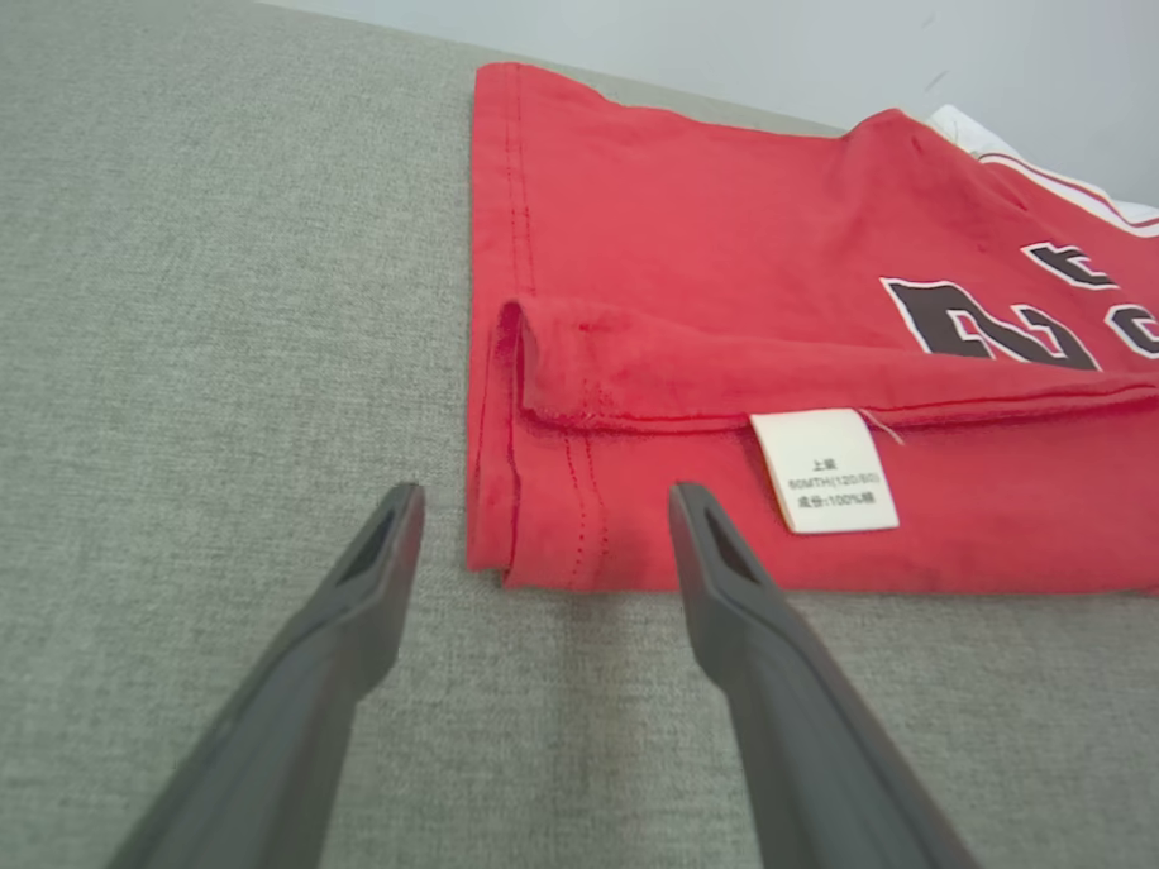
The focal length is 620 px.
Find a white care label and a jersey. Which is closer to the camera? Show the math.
White care label: pixel (829, 482), depth ≈ 13.1 cm
Jersey: pixel (734, 273), depth ≈ 18.6 cm
Comparison: 13.1 < 18.6
Closer: white care label
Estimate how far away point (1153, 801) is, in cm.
12.2
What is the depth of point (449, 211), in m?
0.184
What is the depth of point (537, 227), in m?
0.181
